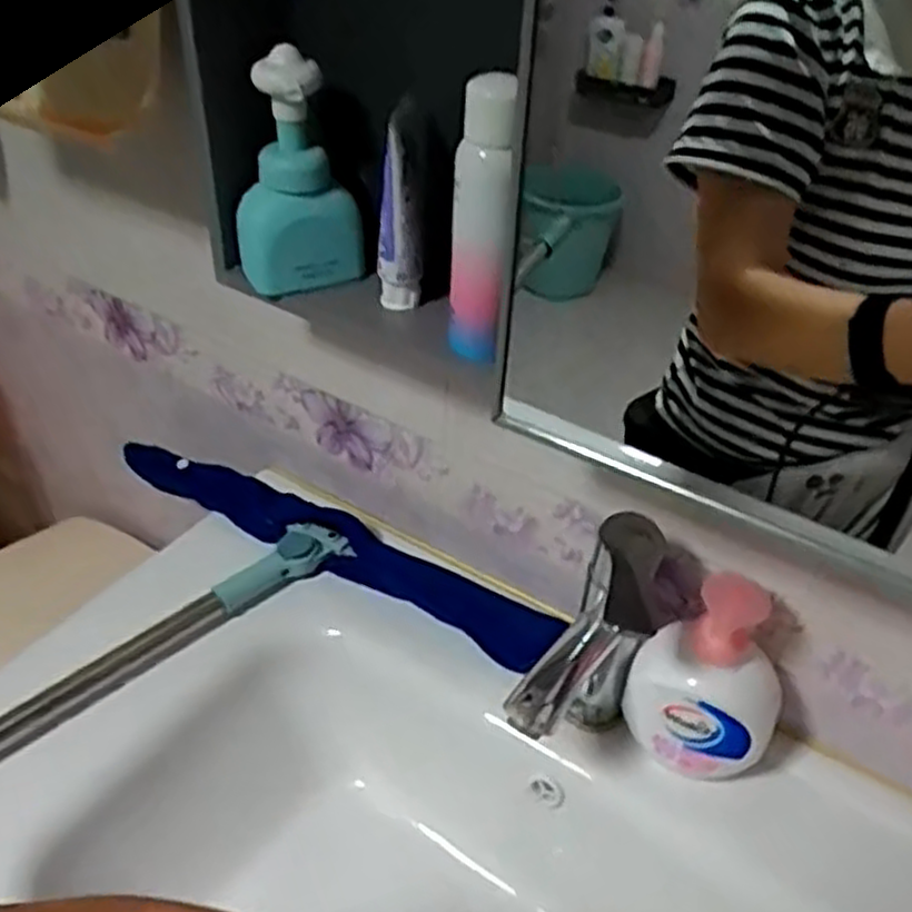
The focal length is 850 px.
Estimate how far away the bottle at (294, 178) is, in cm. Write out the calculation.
Edges: (280, 43), (329, 287)
Real size ≈ 17.0 cm
Apparent size = √((329 - 280)² + (287 - 43)²) = 249 px
Distance from the camera = focal length × real size / apparent size = 850 × 17.0 / 249 = 58.0 cm
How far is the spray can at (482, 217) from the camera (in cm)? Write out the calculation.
Edges: (489, 72), (472, 362)
Real size ≈ 16.9 cm
Apparent size = √((489 - 472)² + (362 - 72)²) = 290 px
Distance from the camera = focal length × real size / apparent size = 850 × 16.9 / 290 = 49.5 cm
